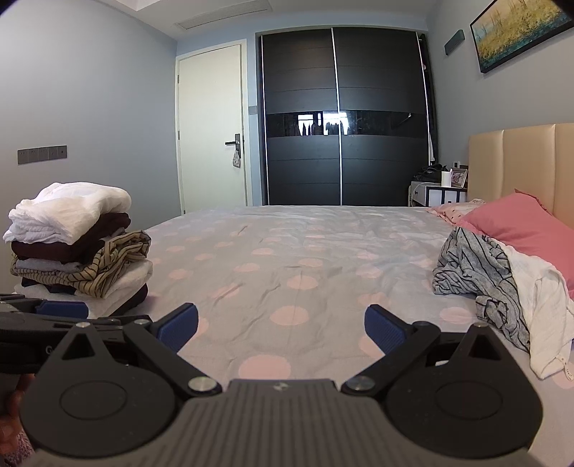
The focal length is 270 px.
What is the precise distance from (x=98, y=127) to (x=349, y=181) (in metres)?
2.336

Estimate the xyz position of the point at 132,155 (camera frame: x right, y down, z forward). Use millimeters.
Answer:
(-1355, -783, 2068)

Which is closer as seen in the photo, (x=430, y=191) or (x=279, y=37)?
(x=430, y=191)

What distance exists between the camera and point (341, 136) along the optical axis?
244.7 cm

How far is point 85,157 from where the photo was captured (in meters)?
1.551

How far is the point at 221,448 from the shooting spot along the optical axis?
3.6cm

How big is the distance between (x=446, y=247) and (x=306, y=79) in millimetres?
2407

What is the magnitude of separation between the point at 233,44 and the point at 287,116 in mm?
1052

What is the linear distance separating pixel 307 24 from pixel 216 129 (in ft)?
4.970

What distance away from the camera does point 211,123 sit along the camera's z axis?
258.5 cm

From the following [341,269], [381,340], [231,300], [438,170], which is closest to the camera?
[381,340]

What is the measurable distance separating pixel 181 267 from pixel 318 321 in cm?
46.5

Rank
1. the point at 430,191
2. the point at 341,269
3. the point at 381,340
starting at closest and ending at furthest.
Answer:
1. the point at 381,340
2. the point at 341,269
3. the point at 430,191

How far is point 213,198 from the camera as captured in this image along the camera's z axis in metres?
2.828

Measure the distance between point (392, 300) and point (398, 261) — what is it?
0.806 feet

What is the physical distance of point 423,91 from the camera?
2.126 metres

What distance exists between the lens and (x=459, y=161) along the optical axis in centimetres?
184.4

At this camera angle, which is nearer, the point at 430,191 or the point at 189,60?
the point at 430,191

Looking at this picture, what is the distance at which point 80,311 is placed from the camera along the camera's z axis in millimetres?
186

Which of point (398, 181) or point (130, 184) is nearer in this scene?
point (130, 184)

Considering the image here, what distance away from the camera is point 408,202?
237.6cm

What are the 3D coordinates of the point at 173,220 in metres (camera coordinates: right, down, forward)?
(-0.636, -0.125, 1.471)

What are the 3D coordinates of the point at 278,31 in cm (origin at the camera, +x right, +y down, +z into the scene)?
(-4.5, -222.7, 220.1)
